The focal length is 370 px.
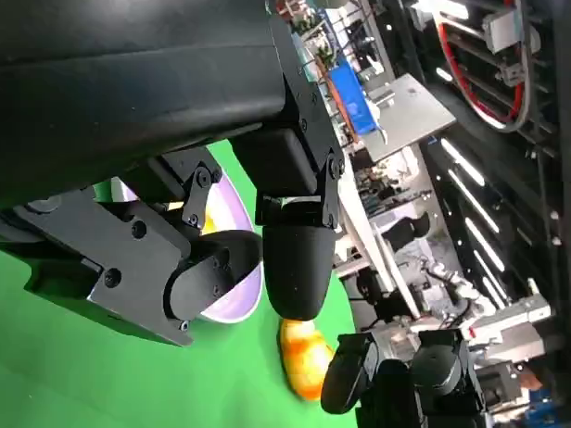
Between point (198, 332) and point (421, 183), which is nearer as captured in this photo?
point (198, 332)

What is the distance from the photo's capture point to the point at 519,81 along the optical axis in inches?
157.08

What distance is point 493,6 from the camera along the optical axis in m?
3.82

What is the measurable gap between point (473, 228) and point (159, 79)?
608.8 centimetres

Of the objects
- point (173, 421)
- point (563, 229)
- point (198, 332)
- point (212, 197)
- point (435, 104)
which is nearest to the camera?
point (173, 421)

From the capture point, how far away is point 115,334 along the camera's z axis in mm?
216

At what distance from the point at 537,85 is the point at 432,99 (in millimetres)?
3193

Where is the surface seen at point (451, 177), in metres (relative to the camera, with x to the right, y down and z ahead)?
(2.470, -0.547, 5.360)

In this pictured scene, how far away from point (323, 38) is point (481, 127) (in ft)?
8.34

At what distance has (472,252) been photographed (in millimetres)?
5502

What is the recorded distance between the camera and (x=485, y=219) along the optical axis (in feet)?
17.64

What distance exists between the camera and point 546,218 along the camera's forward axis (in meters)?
4.25

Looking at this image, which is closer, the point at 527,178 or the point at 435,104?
the point at 435,104

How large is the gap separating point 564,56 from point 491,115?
1.52 m

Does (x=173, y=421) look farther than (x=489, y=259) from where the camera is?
No

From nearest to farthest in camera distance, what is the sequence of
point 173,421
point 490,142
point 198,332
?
point 173,421 → point 198,332 → point 490,142

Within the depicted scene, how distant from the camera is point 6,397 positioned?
0.503 feet

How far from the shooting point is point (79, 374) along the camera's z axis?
0.18 metres

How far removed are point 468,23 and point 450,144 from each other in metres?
1.64

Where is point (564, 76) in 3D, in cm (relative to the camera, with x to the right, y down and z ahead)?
(261.6, -129.6, 332.4)

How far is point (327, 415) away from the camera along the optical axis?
44.5 cm

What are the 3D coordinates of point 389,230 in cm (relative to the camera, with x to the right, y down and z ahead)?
(100.6, 15.7, 351.1)

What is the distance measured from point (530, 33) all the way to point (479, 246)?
10.006 feet
